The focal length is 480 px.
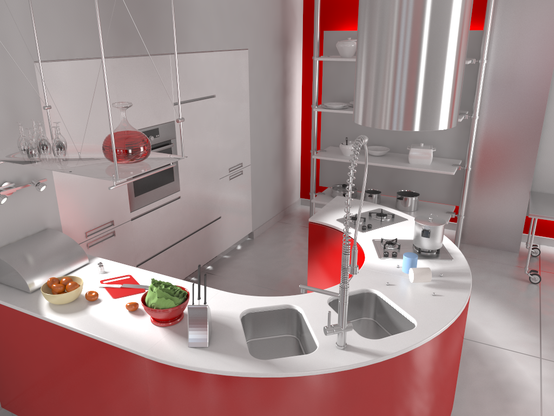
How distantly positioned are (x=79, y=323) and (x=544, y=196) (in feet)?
14.2

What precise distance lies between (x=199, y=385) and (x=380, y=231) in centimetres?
179

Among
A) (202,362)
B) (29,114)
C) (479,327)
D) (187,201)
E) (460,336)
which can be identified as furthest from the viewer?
(187,201)

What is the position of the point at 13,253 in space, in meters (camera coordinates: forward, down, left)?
(2.64, 0.25, 1.45)

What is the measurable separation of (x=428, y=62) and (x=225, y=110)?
7.60 ft

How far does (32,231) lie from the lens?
287cm

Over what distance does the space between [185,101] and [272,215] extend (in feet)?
7.11

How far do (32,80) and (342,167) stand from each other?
12.2ft

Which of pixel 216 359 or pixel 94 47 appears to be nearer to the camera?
pixel 216 359

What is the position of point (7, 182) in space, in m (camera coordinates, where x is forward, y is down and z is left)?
(2.66, -0.14, 1.50)

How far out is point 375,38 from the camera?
2699 mm

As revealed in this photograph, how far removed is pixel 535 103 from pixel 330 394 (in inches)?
150

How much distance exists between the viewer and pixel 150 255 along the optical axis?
12.7 feet

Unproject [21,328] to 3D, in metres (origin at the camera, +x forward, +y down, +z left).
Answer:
(2.48, 0.62, 1.32)

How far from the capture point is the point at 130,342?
2157 mm

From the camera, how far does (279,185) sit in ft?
19.1

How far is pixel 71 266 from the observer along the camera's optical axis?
2780 mm

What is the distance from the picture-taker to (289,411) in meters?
2.03

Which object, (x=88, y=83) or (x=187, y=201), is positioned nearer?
(x=88, y=83)

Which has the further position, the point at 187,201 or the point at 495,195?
the point at 495,195

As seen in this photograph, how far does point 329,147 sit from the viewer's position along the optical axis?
18.5 ft

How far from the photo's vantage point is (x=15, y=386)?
270cm

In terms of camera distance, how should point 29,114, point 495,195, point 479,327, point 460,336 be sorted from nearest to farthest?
point 460,336
point 29,114
point 479,327
point 495,195
